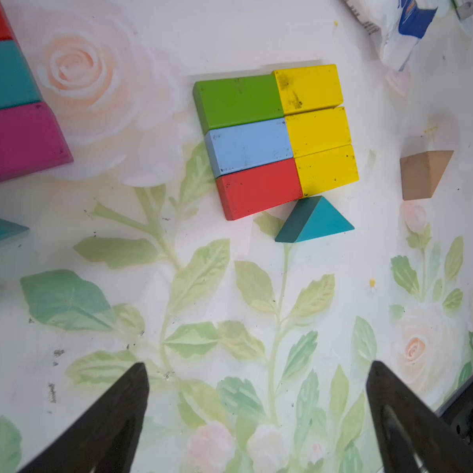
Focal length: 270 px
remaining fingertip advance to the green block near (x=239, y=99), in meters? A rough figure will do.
0.14 m ahead.
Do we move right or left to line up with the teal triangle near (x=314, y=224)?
Easy: right.
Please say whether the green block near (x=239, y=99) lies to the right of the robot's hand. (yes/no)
no
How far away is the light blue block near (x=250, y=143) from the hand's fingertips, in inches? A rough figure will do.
The fingertips are 6 in from the light blue block near (x=250, y=143).
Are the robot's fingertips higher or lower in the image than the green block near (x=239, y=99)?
In the image, the robot's fingertips appear lower than the green block near (x=239, y=99).
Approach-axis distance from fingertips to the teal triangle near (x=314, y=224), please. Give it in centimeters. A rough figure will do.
Roughly 11 cm.
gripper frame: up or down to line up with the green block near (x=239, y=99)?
In the gripper frame, pointing straight at the green block near (x=239, y=99) requires the gripper to move up.
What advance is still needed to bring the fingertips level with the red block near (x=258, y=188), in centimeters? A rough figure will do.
I'd say 12 cm.
